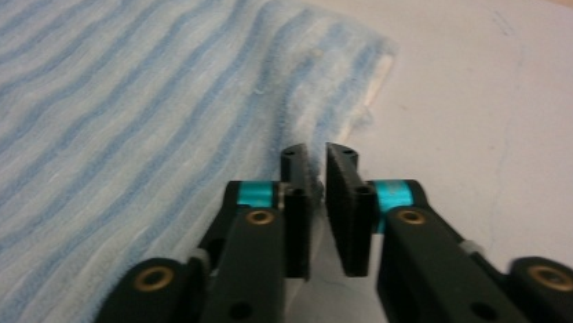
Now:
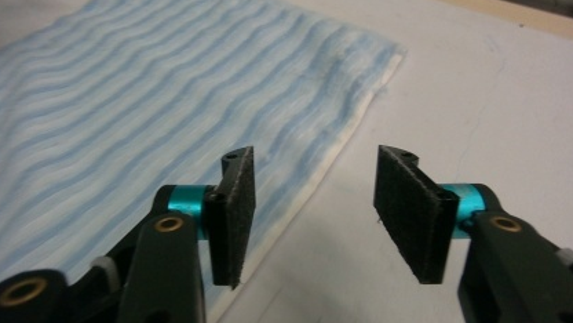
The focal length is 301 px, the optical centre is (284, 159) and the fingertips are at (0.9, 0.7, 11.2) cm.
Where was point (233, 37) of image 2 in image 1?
[142, 35]
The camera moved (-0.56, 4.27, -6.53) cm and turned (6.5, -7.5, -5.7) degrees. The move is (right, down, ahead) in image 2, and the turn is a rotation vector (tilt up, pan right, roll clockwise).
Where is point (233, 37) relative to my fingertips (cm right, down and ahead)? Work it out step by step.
Same point in image 1: (142, 35)
Lens distortion: small
Without the rotation = (142, 35) rotated by (-6.5, 7.5, 5.7) degrees = (202, 68)
Disparity in x = 202 - 233 = -31 px
Pixels from centre = 202 - 284 = -82 px
Depth = (focal length * move right - pixels from centre * move ahead) / disparity = (301 * (-0.56) - (-82) * (-6.53)) / (-31) = (-168.56 - 535.46) / (-31) = -704.02 / (-31) = 22.7 cm
Right of the camera = (x - centre x) * depth / focal length = (233 - 284) * 22.7 / 301 = -3.8 cm
Down from the camera = (y - centre y) * depth / focal length = (37 - 159) * 22.7 / 301 = -9.2 cm
Offset = (right, down, depth) - fingertips = (-3.8, -9.2, 22.7) - (0.9, 0.7, 11.2) = (-4.7, -9.9, 11.5) cm
Between the fingers? no
